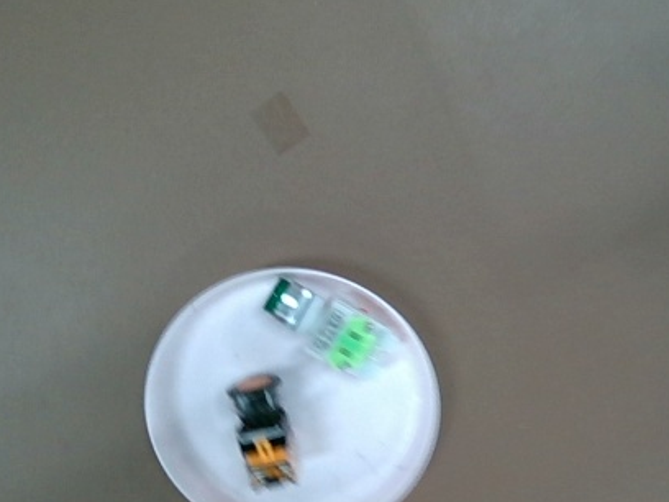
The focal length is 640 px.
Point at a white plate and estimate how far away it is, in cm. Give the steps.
Location: (361, 432)
Edge pixels: (145, 405), (438, 405)
Span in the image = 438 − 145 = 293 px
Physical span ≈ 18.7 cm
Depth = focal length × physical span ÷ span in the image = 640 × 18.7 ÷ 293 = 40.8 cm
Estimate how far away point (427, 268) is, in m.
0.408
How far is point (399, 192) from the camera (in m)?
0.395
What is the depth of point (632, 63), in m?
0.388
